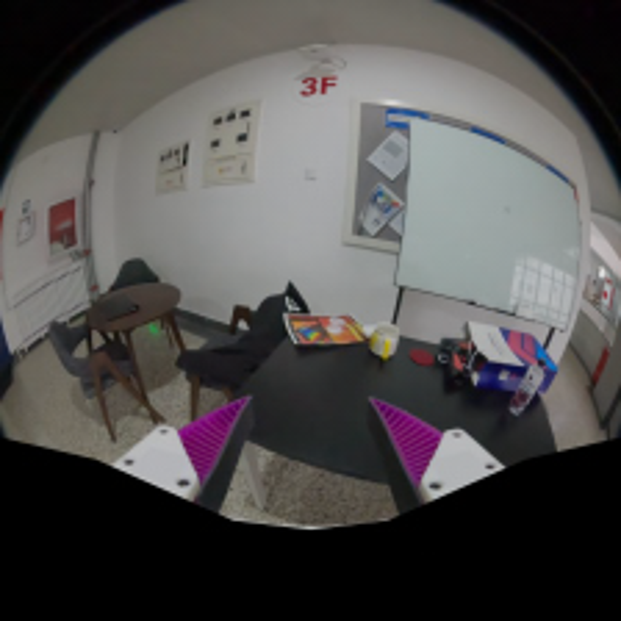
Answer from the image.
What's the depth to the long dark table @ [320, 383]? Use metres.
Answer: 0.62 m
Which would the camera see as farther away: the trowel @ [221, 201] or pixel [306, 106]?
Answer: no trowel in view
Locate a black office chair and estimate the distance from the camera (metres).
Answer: [270, 320], 1.05 m
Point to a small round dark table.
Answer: [140, 300]
